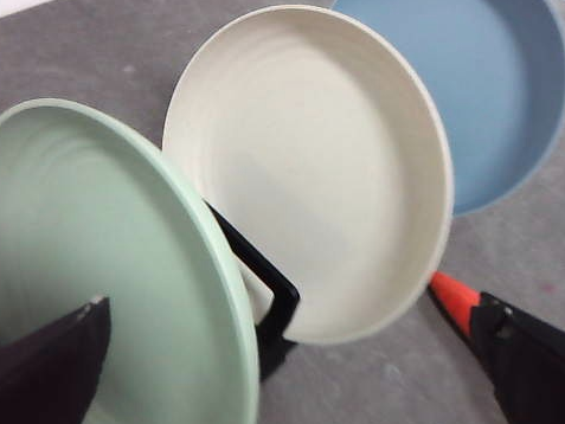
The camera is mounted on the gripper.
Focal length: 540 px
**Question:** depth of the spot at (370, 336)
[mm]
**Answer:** Maybe 388 millimeters.

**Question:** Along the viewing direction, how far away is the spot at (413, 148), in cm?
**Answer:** Approximately 29 centimeters.

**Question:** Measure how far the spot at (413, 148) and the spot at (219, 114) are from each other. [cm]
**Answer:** Roughly 14 centimeters.

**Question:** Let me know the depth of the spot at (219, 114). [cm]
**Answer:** Close to 36 centimeters.

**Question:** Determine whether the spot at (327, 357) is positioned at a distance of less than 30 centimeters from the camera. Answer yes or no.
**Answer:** No

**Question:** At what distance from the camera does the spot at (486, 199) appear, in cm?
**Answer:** The camera is 39 centimeters from the spot at (486, 199).

